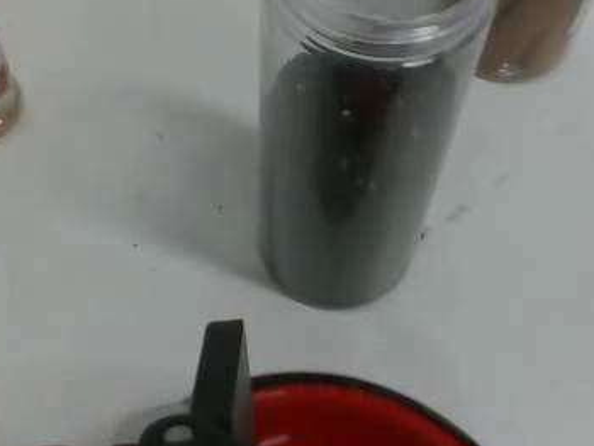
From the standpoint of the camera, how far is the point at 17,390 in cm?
38.3

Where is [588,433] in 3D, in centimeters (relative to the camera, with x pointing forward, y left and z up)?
(38.6, -10.9, -7.9)

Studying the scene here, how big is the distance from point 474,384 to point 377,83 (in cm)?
16.3

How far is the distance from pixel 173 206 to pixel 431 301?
11.2cm

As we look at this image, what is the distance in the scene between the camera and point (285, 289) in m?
0.403

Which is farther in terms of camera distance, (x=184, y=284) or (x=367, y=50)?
(x=184, y=284)

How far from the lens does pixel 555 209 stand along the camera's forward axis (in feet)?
1.405

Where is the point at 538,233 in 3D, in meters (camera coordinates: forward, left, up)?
(0.423, -0.100, -0.004)

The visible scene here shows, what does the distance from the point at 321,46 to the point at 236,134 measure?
17.6cm

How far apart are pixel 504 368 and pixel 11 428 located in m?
0.186

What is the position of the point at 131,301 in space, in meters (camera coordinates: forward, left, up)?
(0.401, 0.065, -0.031)

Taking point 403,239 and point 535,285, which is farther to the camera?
point 535,285

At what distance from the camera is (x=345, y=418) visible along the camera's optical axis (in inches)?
12.92

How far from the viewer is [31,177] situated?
42.4 centimetres

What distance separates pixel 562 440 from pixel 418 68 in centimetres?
18.0

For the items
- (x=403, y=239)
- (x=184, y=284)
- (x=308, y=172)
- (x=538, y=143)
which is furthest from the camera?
(x=538, y=143)

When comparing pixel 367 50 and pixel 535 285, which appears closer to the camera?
pixel 367 50

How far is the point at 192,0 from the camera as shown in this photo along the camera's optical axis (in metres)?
0.470

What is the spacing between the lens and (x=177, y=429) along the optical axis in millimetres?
138

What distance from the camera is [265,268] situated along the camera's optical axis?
1.346 ft

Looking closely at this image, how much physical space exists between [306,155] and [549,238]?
152 mm

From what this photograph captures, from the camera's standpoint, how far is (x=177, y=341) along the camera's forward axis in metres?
0.395

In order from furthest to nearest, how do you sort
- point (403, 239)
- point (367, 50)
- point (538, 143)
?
point (538, 143) → point (403, 239) → point (367, 50)
